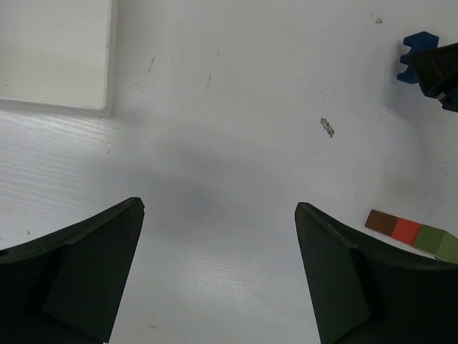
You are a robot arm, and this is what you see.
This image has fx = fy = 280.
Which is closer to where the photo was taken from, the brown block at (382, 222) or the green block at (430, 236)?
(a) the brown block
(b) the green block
(b) the green block
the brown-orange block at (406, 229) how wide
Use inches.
1.1 inches.
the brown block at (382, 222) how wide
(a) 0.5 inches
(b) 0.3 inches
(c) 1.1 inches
(c) 1.1 inches
